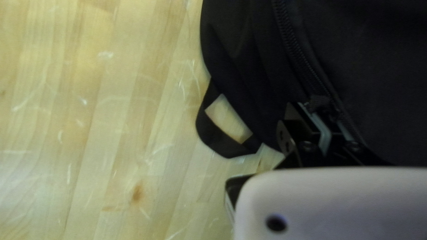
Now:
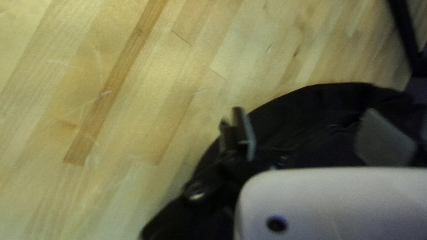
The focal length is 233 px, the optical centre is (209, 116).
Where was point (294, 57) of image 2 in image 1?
out of view
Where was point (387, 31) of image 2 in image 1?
out of view
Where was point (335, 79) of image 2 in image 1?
out of view
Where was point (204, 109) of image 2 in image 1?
out of view
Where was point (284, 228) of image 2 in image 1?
on the gripper
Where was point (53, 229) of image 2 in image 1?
out of view
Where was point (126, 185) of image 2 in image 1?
out of view
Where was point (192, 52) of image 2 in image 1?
out of view
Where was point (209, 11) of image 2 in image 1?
out of view
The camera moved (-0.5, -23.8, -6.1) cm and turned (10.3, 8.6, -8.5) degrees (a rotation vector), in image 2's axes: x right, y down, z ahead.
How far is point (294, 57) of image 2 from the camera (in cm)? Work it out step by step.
Match in image 1: out of view, so can't triangulate
Estimated depth: about 32.7 cm
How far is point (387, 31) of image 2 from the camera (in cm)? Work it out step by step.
Match in image 1: out of view, so can't triangulate
Estimated depth: about 47.4 cm
